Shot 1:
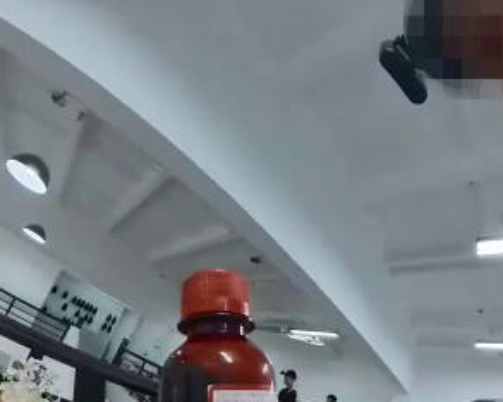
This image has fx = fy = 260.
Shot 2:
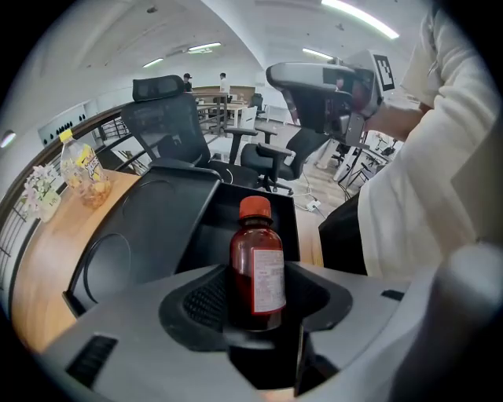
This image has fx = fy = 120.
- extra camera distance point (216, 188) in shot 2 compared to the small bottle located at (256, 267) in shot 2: 8 centimetres
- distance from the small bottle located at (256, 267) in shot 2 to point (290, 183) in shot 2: 156 centimetres
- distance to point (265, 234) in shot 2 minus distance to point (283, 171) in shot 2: -86 centimetres
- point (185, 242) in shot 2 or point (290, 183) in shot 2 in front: Point (185, 242) in shot 2
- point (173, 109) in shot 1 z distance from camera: 158 centimetres
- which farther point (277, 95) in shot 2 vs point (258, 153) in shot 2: Point (277, 95) in shot 2
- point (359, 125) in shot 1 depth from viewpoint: 263 centimetres
